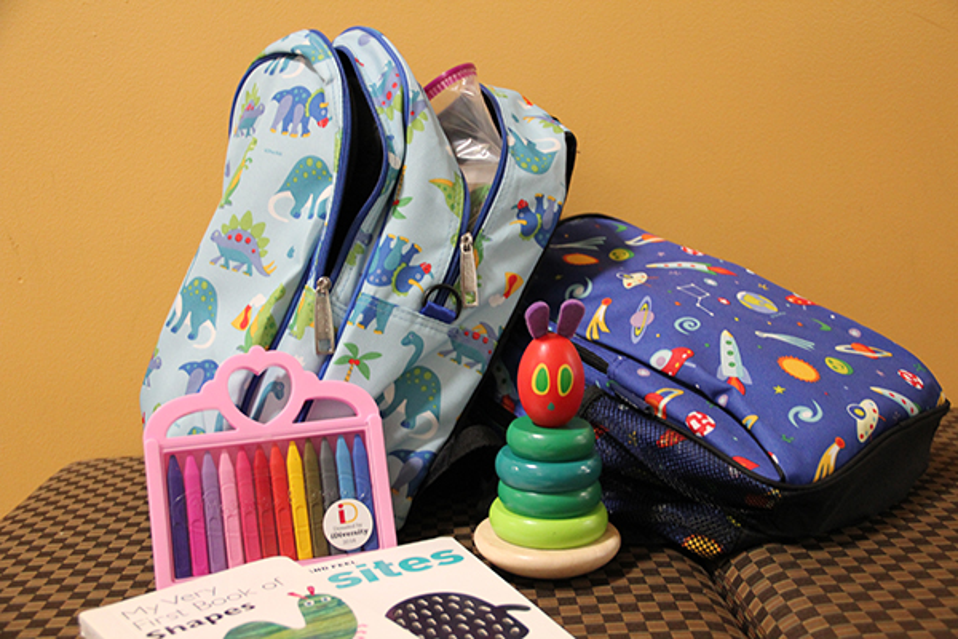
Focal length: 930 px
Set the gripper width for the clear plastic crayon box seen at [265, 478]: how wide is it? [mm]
Approximately 170 mm.

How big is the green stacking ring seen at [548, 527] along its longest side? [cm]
Estimated 8.0 cm.

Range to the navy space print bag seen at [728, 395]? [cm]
Close to 69.8 cm.

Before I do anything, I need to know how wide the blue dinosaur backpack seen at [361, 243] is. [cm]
Roughly 27.5 cm.

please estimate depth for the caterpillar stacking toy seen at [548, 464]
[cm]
The depth is 64.9 cm.

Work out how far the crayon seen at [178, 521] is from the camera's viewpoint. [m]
That's 0.641 m.

